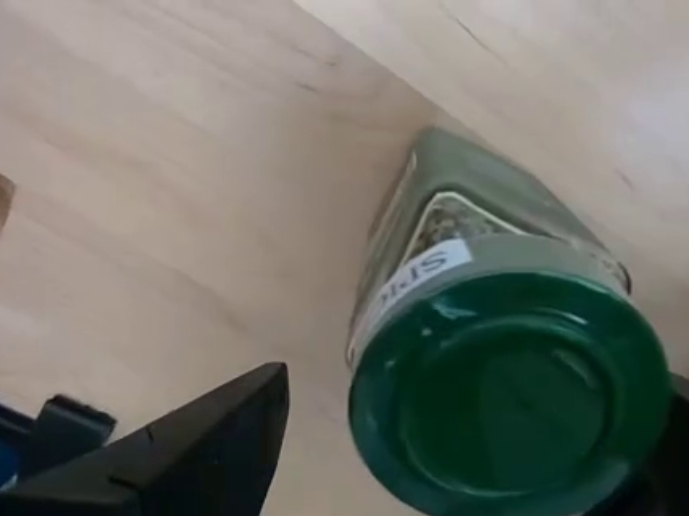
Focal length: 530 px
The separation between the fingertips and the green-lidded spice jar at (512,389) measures 0.038m.
